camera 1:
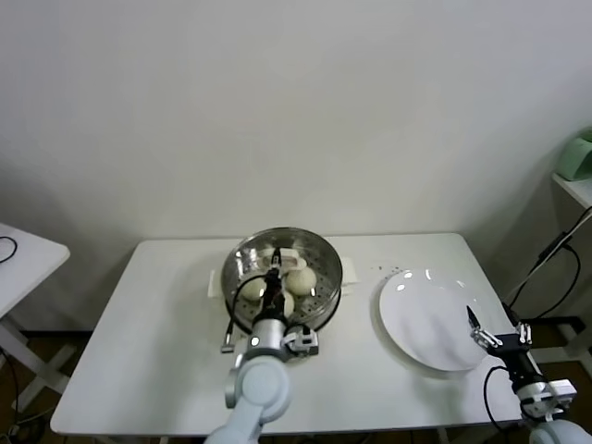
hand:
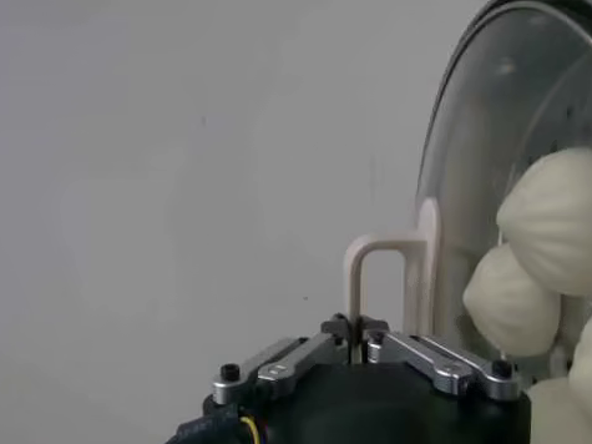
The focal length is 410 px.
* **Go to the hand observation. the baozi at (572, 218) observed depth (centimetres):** 17.3
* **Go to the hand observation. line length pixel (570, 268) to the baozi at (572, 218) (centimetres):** 2.4
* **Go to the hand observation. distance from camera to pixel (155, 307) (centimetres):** 53.6
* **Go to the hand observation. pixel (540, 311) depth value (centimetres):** 22.9
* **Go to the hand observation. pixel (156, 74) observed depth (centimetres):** 51.9
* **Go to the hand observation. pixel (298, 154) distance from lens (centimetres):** 51.6
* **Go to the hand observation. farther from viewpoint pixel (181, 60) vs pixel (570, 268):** pixel (181, 60)
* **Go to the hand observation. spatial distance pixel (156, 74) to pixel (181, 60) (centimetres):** 3.5
